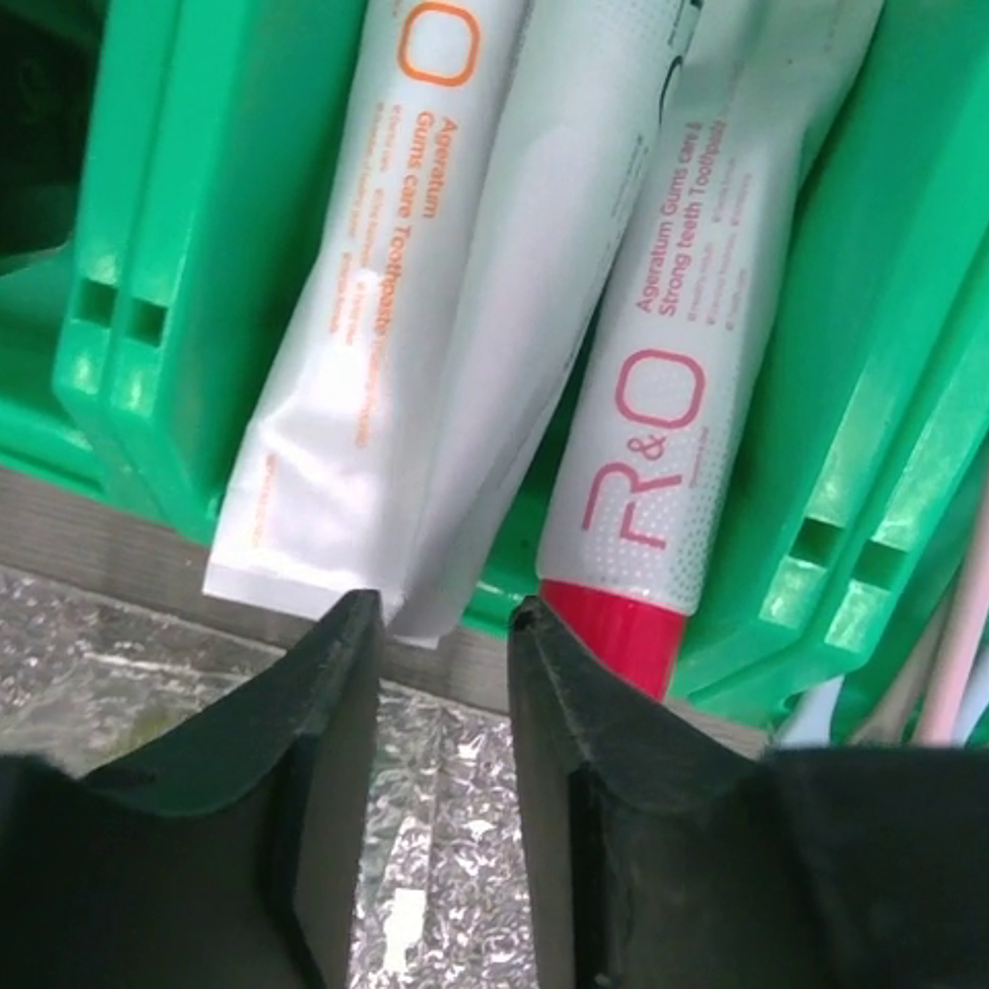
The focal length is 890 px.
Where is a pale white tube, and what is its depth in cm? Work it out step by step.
Pixel: (604, 50)
Endpoints: (464, 290), (584, 330)
Span in the image = sqrt((584 - 464)^2 + (330 - 290)^2) = 126 px
Physical span ≈ 2.2 cm
Distance from the camera = focal length * physical span / span in the image = 890 * 2.2 / 126 = 15.5 cm
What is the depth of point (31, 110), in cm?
17.1
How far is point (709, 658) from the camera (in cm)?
16.4
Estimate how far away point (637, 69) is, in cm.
14.7
